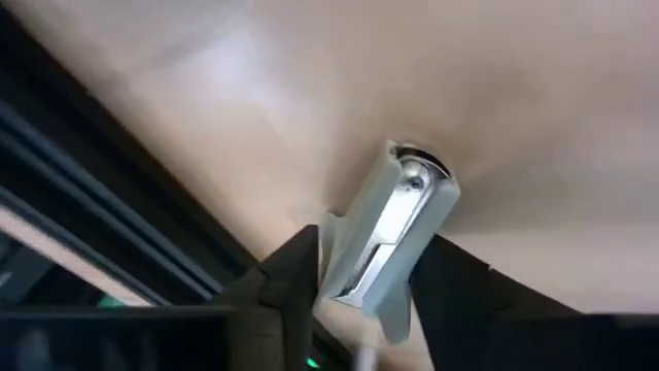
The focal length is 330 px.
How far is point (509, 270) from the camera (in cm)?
10.7
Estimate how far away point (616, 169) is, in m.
0.072
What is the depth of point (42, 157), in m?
0.099
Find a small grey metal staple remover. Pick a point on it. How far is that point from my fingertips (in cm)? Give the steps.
Where the fingertips would meet: pixel (363, 246), depth: about 11.0 cm
Small grey metal staple remover: pixel (386, 242), depth: about 8.6 cm
Forward = object depth - fingertip depth = 8.6 - 11.0 = -2.4 cm
Right of the fingertips: about 0.4 cm
Down from the fingertips: about -0.5 cm
Straight-line distance = sqrt(forward^2 + right^2 + down^2) = sqrt((-2.4)^2 + 0.4^2 + (-0.5)^2) = 2.5 cm
